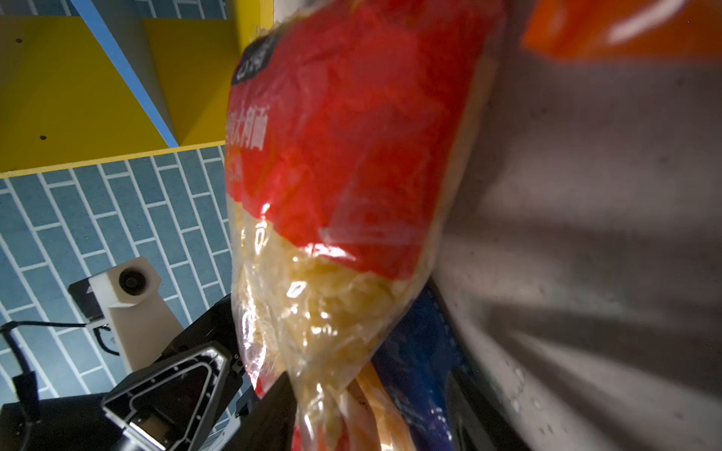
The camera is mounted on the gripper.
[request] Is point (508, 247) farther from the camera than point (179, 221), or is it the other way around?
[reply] point (179, 221)
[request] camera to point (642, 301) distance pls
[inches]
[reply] 2
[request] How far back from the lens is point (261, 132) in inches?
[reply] 3
